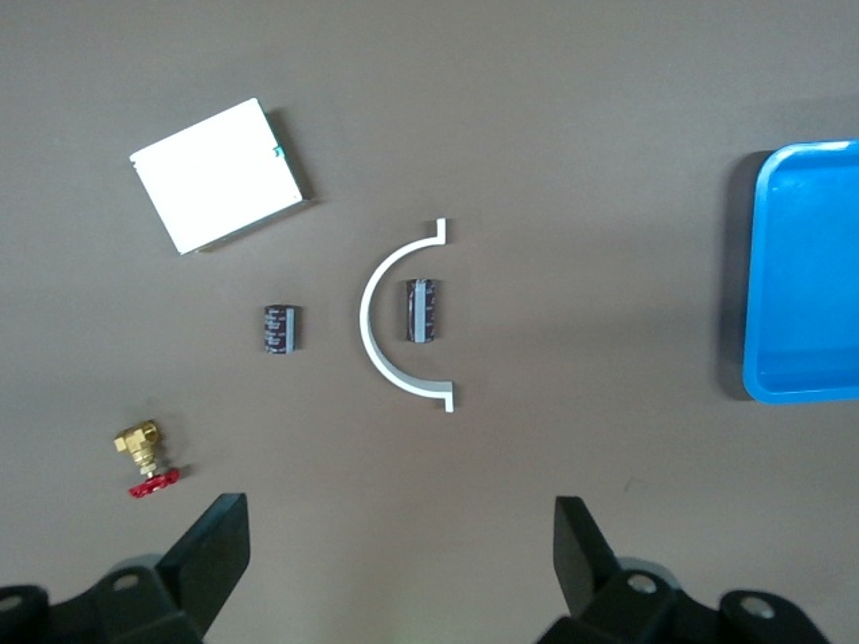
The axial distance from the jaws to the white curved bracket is 38 cm.
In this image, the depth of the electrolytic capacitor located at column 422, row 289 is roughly 51 cm.
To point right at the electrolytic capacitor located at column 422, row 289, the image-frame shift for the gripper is up.
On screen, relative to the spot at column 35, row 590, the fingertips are higher.
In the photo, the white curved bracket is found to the right of the gripper.
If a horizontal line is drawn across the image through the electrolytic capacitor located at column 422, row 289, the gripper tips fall below it.
